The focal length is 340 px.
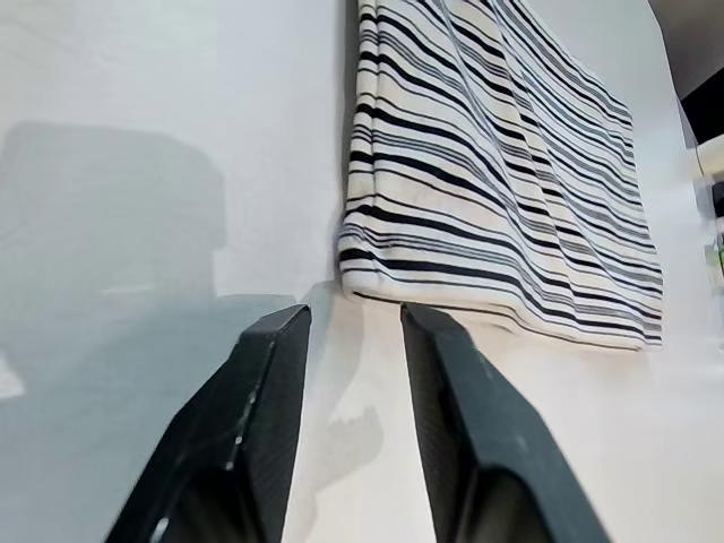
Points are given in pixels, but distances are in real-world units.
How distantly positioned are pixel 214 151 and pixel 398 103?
0.073 metres

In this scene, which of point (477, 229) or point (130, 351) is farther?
point (477, 229)

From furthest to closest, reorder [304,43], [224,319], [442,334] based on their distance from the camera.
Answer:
[304,43] → [224,319] → [442,334]

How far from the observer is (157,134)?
0.321 ft

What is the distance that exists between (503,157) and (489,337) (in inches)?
3.92

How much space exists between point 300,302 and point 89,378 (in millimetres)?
57

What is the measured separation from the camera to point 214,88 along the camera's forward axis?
11.0 cm

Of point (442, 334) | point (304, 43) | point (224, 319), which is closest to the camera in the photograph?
point (442, 334)

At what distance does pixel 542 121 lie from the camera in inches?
9.13

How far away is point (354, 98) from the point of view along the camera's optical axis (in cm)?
14.0

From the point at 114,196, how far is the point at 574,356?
0.229m

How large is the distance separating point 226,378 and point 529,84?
26.4cm

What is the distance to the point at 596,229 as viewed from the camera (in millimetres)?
248

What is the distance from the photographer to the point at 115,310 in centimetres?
8.6

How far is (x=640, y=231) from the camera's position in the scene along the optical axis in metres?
0.302

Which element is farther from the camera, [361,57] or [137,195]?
[361,57]

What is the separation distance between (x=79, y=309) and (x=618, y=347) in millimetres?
286

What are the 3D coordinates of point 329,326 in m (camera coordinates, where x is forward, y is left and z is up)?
(0.117, 0.011, -0.012)

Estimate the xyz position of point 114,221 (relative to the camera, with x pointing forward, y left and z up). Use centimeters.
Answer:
(8.9, 6.3, 1.8)

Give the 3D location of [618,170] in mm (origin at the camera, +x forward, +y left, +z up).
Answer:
(296, -222, 104)

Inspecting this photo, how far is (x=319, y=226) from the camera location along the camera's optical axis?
12.0 centimetres

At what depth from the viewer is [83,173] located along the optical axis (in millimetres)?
86
